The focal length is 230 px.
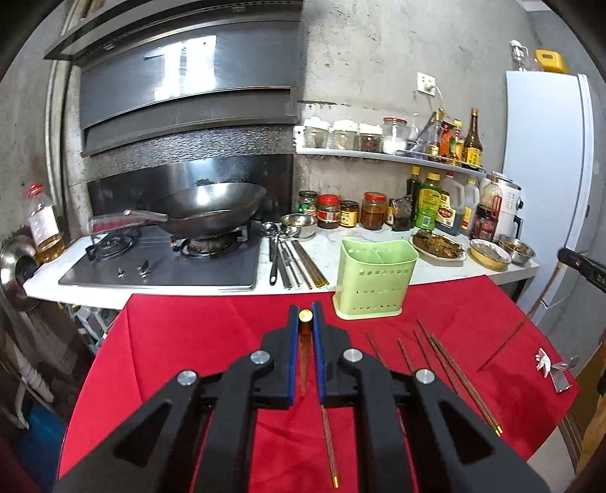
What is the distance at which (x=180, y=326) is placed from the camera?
393 millimetres

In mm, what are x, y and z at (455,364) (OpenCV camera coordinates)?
(274, 194, 317)

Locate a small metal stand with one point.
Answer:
[557,370]

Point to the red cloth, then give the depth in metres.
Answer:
(189, 334), 0.380 metres

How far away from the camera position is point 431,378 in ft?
0.202

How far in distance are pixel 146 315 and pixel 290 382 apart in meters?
0.476

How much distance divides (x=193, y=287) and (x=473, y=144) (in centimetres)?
109.2

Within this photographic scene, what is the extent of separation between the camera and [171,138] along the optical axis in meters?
0.679

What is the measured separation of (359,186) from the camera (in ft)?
2.800

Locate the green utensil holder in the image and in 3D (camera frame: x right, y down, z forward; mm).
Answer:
[375,281], at (130, 45, 398)

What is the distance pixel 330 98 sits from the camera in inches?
26.81

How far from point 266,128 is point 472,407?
920 millimetres

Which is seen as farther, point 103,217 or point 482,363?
point 103,217

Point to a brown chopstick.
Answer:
(304, 357)

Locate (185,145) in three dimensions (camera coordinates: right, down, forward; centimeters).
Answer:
(-42.4, -39.9, 70.0)

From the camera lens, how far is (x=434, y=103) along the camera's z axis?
693 millimetres

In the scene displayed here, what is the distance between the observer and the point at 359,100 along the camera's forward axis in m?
0.690

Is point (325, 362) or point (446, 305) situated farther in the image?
point (446, 305)

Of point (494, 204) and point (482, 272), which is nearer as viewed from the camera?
point (482, 272)

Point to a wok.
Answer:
[212, 209]

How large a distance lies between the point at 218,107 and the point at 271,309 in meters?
0.659

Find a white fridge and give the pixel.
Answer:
[545, 159]

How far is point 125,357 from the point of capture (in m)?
0.303
